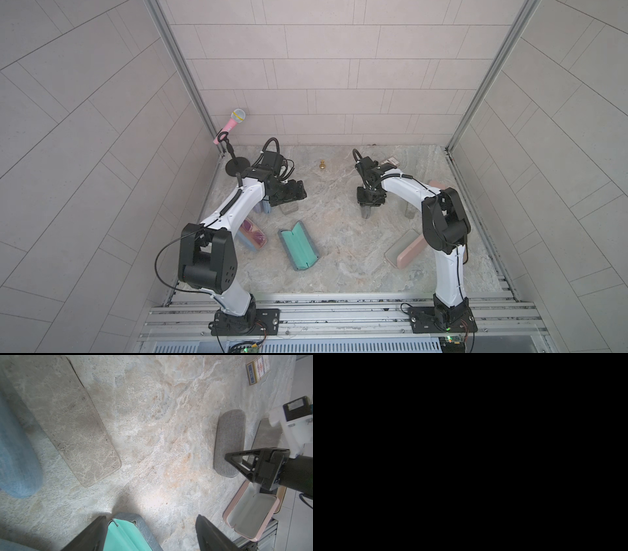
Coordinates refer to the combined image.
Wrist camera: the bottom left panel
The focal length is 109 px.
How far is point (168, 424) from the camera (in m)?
0.241
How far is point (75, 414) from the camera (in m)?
0.145
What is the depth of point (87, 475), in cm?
16.0
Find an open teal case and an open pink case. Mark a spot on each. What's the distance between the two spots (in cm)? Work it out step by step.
Open teal case: at (124, 536), depth ≈ 21.9 cm
Open pink case: at (250, 516), depth ≈ 35.8 cm
Offset in the image plane ≈ 37.9 cm
Depth offset = 35.8 − 21.9 = 13.9 cm
Straight-line distance = √(offset in the image plane² + depth offset²) = √(37.9² + 13.9²) = 40.4 cm
